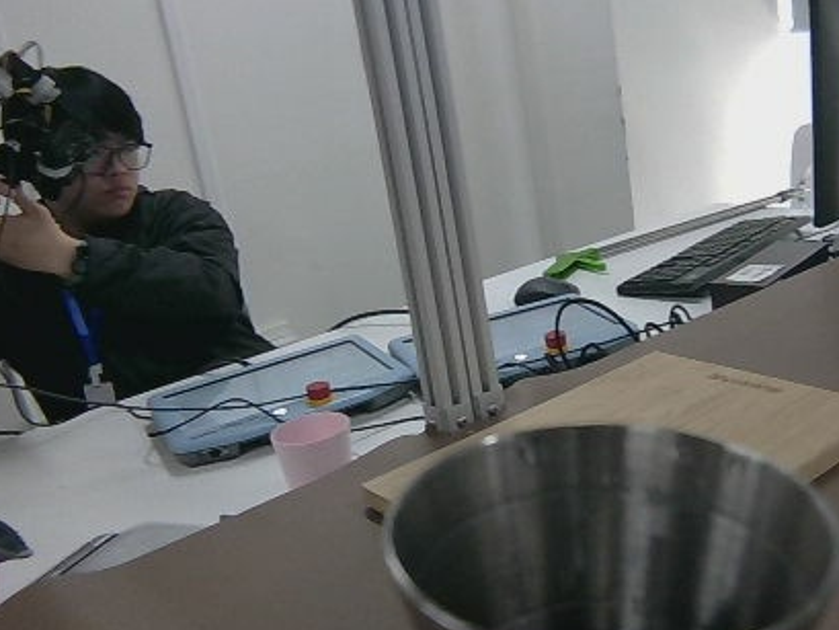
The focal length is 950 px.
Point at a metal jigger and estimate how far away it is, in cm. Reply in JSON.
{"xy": [618, 587], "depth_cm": 11.8}
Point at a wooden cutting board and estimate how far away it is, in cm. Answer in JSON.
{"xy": [798, 425], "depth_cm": 70.8}
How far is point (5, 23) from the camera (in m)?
2.36
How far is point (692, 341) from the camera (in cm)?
96.1
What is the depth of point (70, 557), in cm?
87.4
